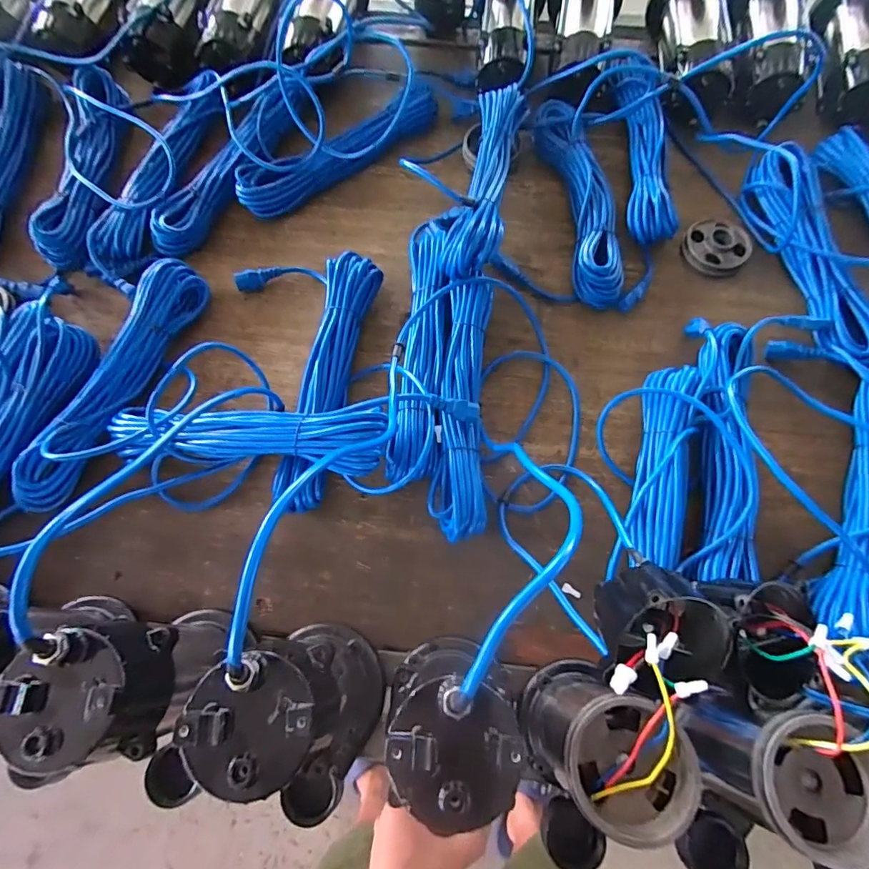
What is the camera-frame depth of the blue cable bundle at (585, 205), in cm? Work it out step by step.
Edges: (554, 100), (611, 308)
True span across the view ≈ 31.5 cm
Span in the image = sqrt((611 - 554)^2 + (308 - 100)^2) = 216 px
Focal length ≈ 490 px
Depth = focal length * true span / span in the image = 490 * 31.5 / 216 = 71.5 cm
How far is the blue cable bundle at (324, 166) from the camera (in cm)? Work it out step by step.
Edges: (238, 201), (436, 103)
True span across the view ≈ 34.1 cm
Span in the image = sqrt((436 - 238)^2 + (201 - 103)^2) = 221 px
Depth = focal length * true span / span in the image = 490 * 34.1 / 221 = 75.6 cm
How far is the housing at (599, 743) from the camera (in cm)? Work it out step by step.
Edges: (536, 671), (688, 828)
True span across the view ≈ 18.2 cm
Span in the image = sqrt((688 - 536)^2 + (828 - 671)^2) = 219 px
Depth = focal length * true span / span in the image = 490 * 18.2 / 219 = 40.7 cm
